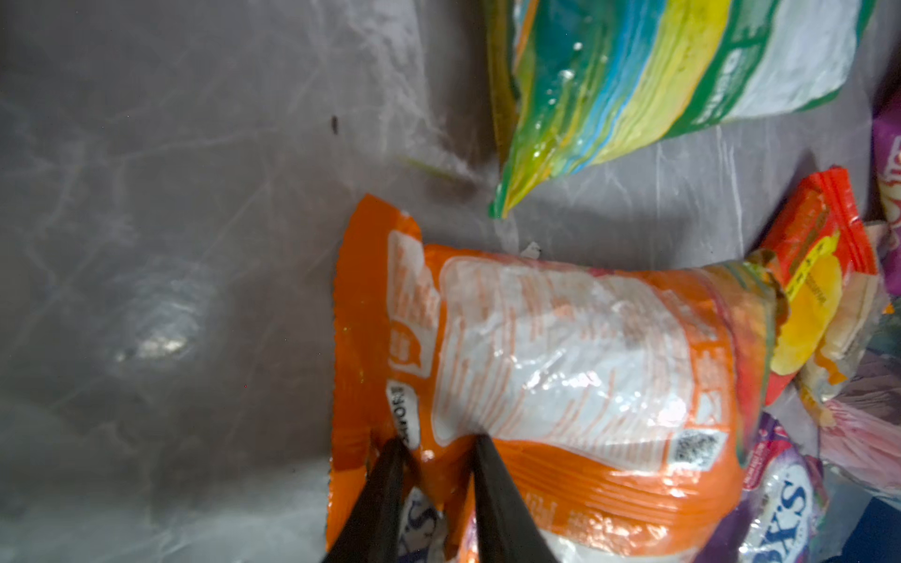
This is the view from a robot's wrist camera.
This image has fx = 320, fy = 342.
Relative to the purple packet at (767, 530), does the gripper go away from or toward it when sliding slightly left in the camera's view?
Away from

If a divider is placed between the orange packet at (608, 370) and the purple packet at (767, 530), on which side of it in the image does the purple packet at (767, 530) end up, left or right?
Right

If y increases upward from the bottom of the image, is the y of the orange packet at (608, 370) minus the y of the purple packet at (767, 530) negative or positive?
Positive

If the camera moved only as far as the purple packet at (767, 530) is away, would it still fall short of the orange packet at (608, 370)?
No

